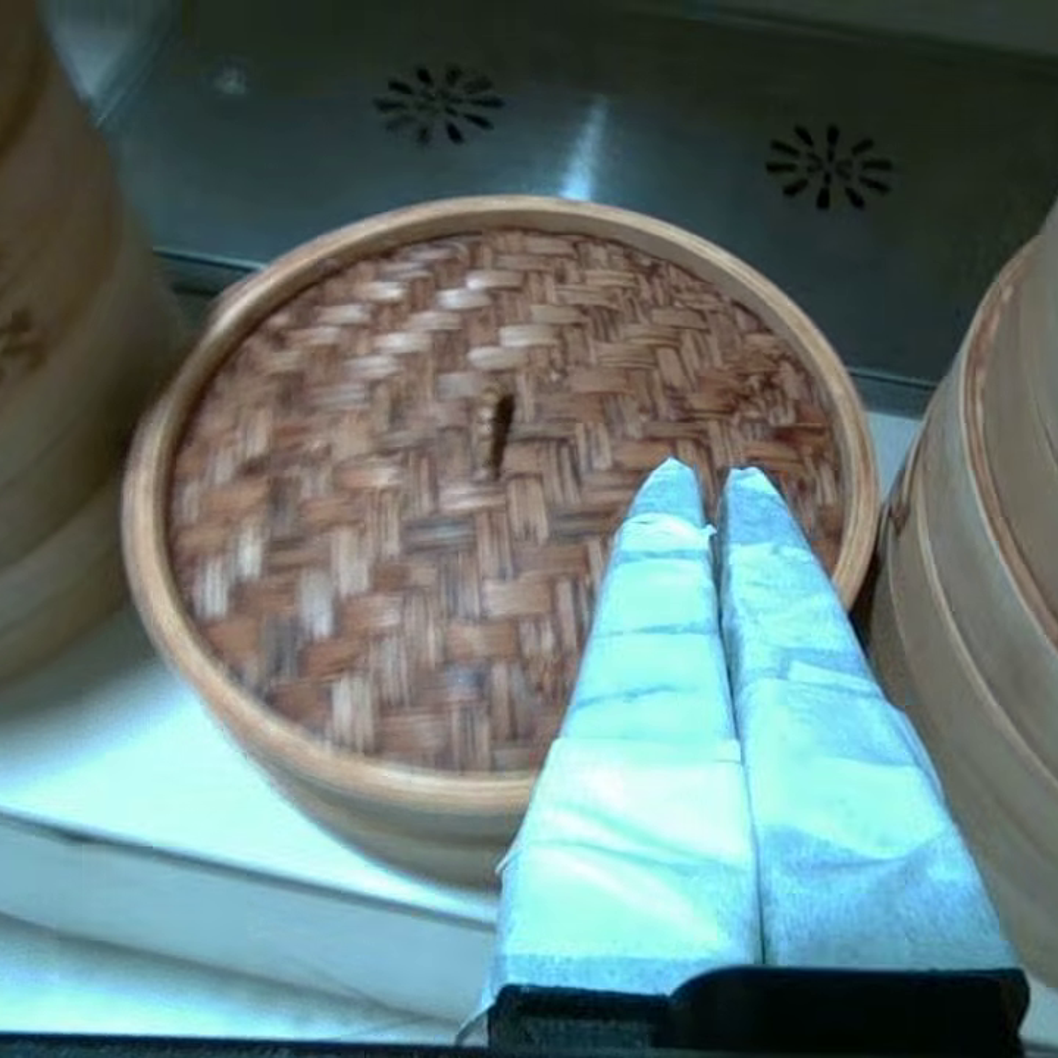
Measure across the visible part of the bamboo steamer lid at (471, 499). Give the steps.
True size ≈ 26.3 cm
Edge pixels: (208, 703), (760, 277)
Size in the image = √((760 − 208)² + (703 − 277)²) = 697 px
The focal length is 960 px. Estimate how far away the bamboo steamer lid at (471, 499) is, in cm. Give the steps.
Distance = focal length × true size / size in the image = 960 × 26.3 / 697 = 36.2 cm
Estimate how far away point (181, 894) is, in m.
0.39
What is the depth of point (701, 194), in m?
0.58
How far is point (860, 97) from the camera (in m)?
0.64
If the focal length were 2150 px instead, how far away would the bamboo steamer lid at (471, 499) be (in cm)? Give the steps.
Distance = focal length × true size / size in the image = 2150 × 26.3 / 697 = 81.1 cm
